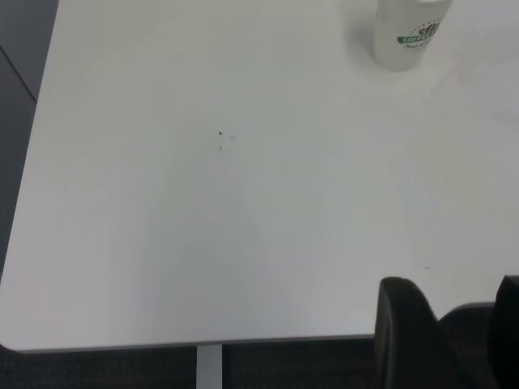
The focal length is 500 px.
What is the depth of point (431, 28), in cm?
54.7
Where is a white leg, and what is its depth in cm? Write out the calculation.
Position in the image: (208, 368)
Endpoints: (196, 366), (221, 366)
Span in the image = 221 - 196 = 25 px
True span ≈ 5.8 cm
Distance = focal length × true span / span in the image = 500 × 5.8 / 25 = 116.0 cm
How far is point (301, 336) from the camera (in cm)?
46.6
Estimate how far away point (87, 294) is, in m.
0.492
